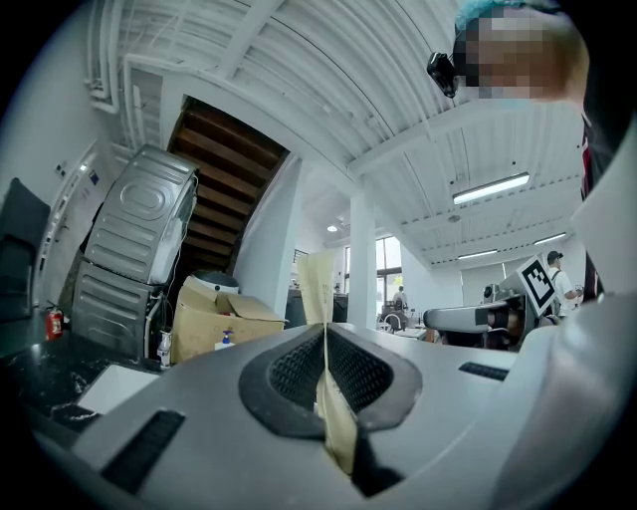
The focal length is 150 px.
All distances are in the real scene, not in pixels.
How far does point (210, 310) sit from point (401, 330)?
2.861 metres

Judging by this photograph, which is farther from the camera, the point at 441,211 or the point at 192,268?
the point at 441,211

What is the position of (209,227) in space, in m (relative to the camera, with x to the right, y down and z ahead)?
(-1.578, -0.363, 1.851)

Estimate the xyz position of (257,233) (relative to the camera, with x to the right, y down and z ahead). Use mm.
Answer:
(-803, -249, 1834)

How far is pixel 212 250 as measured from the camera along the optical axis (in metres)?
1.991

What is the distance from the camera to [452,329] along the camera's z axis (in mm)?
126

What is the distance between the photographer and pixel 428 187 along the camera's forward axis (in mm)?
1862

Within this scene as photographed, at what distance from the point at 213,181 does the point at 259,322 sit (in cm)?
169.5

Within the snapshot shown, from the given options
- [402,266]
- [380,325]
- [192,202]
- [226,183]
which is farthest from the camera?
[402,266]

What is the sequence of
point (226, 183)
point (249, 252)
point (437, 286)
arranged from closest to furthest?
point (226, 183) → point (249, 252) → point (437, 286)

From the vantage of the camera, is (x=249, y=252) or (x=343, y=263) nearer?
(x=249, y=252)

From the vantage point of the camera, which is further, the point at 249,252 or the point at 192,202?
the point at 249,252

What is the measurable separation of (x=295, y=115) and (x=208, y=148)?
946mm

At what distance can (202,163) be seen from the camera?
4.195ft

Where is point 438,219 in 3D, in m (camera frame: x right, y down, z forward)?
(2.234, -0.629, 2.367)

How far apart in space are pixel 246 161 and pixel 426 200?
8.757 ft

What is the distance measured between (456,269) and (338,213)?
506.2cm

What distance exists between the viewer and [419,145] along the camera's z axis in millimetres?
1171

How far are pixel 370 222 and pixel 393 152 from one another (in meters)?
0.833

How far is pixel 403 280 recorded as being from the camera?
5886 mm

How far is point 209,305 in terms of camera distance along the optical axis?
82.9 centimetres

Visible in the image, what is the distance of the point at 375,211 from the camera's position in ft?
7.422

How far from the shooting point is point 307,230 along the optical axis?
6.589 m
